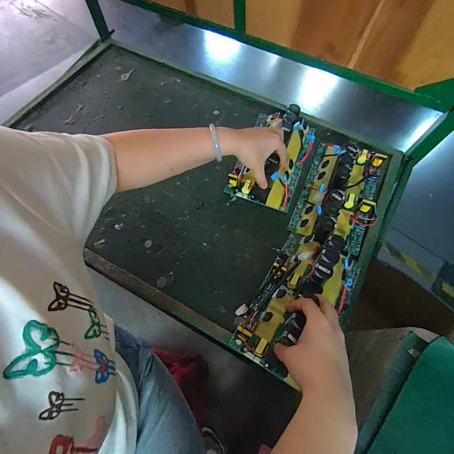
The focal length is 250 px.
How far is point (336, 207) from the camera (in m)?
0.471
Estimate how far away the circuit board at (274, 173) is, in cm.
54.2
